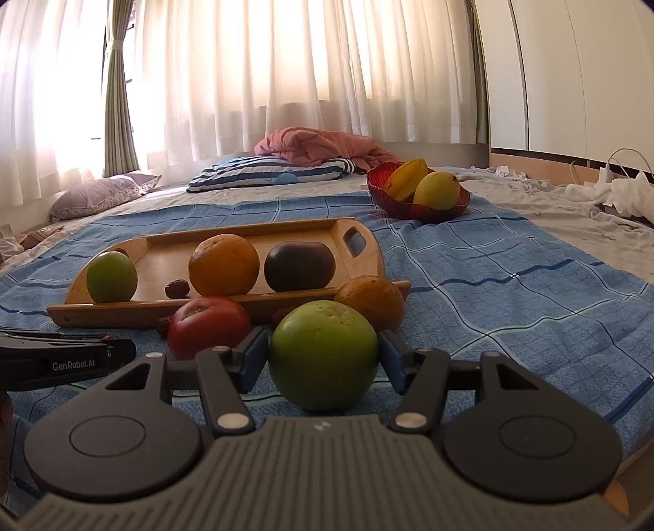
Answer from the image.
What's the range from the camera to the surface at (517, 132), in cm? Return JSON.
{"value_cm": 120.4}
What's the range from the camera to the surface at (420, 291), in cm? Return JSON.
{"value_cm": 28.0}
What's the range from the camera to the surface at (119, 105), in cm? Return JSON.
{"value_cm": 134.8}
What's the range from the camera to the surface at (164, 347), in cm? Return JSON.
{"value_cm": 21.4}
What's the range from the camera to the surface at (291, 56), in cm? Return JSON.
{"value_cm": 147.7}
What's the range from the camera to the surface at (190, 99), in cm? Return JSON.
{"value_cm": 150.4}
